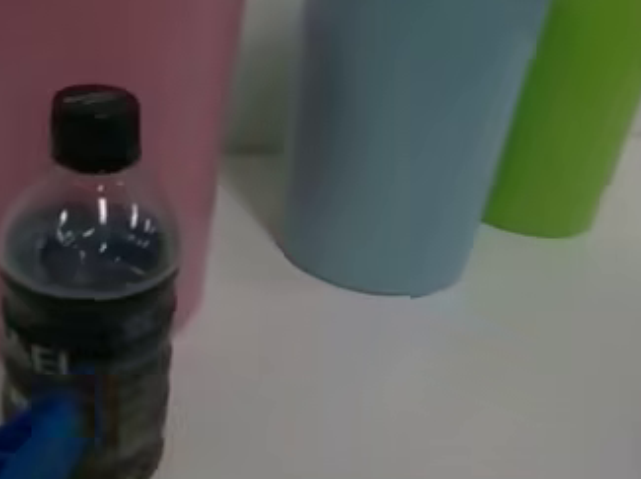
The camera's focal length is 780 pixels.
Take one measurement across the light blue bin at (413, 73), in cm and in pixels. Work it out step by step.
Actual span ≈ 13.9 cm
Edge pixels: (298, 88), (506, 132)
Span in pixels = √((506 - 298)² + (132 - 88)²) = 213 px
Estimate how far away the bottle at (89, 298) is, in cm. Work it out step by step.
Actual span ≈ 6.2 cm
Edge pixels: (2, 298), (174, 298)
Span in pixels = 174 - 2 = 172 px
Depth = focal length · actual span / span in pixels = 780 · 6.2 / 172 = 28.1 cm
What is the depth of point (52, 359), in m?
0.288
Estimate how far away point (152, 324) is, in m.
0.301
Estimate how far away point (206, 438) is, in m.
0.384
